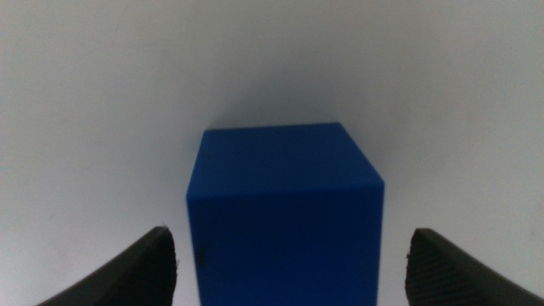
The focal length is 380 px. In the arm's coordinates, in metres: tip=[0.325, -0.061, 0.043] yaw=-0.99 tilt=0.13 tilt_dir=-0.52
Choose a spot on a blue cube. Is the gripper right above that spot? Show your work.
Blue cube: at (285, 195)
Where the gripper would land: (290, 258)
Offset right in the picture ~ -0.004 m
Offset up in the picture ~ 0.029 m
Picture right, in the arm's axes = (cos(yaw), sin(yaw)) = (cos(-0.99), sin(-0.99)) = (0.549, -0.836)
Picture up, in the arm's axes = (-sin(yaw), cos(yaw)) = (0.836, 0.549)
Move = offset right * picture right + offset up * picture up = -0.004 * (0.549, -0.836) + 0.029 * (0.836, 0.549) = (0.022, 0.019) m
Target = tip + move = (0.325, -0.061) + (0.022, 0.019) = (0.347, -0.042) m
Distance to move = sqrt(0.022**2 + 0.019**2) = 0.029 m
Lined up (within 0.02 m)? 0.029 >= 0.02, so no
